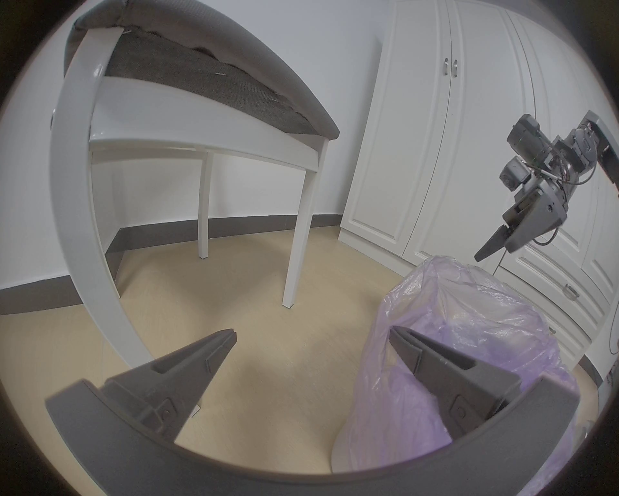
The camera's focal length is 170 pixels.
Input: Does point (191, 192) or point (242, 181) sit farther from the camera?
Output: Point (242, 181).
Input: When you look at this photo, can you tell me which of the two, point (376, 123) or point (337, 317), is positioned farther away from the camera that took it?
Output: Point (376, 123).
Input: From where this photo was taken, how far away is point (172, 206)?
Output: ~52.2 cm.
Input: What is the depth value of point (164, 332)?
Output: ~27.1 cm.
Input: Camera distance of point (233, 297)?
Output: ~43.1 cm.
Input: Please compute the straight-line distance between point (172, 206) and point (164, 332).
Output: ~47.5 cm.
